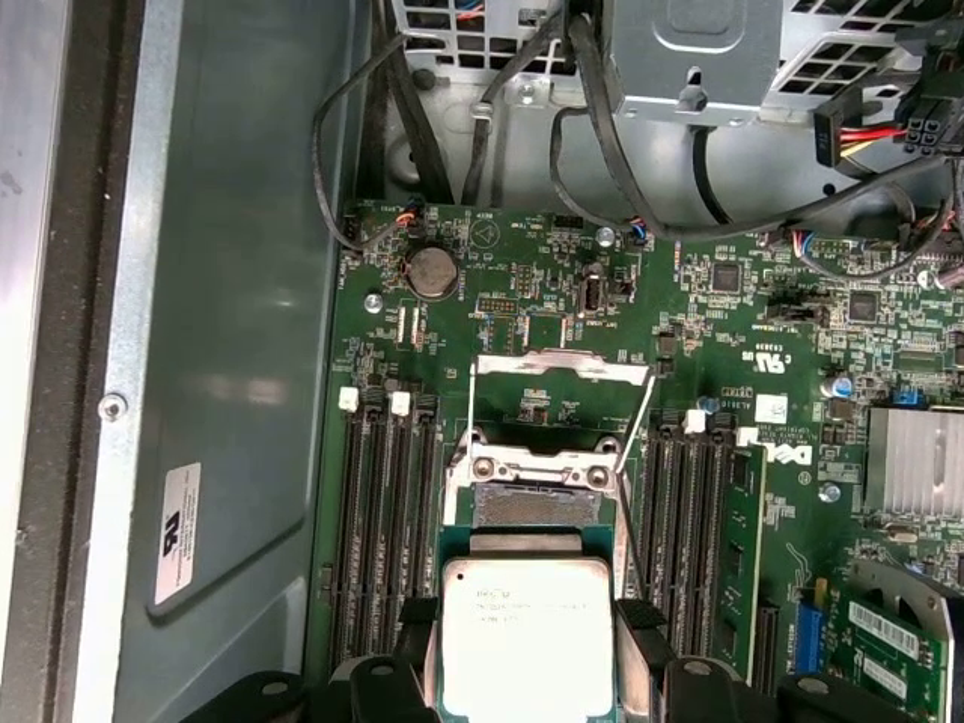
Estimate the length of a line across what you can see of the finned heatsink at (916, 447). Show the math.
Real size ≈ 4.1 cm
Opposite edges: (913, 513), (918, 409)
Size in the image = √((918 − 913)² + (513 − 409)²) = 104 px
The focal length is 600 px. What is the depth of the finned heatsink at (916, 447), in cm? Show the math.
Depth = focal length × real size / size in the image = 600 × 4.1 / 104 = 23.7 cm
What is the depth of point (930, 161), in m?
0.23
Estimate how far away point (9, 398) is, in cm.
27.1
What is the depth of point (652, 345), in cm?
24.8
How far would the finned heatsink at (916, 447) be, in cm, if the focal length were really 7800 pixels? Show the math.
Depth = focal length × real size / size in the image = 7800 × 4.1 / 104 = 307.5 cm
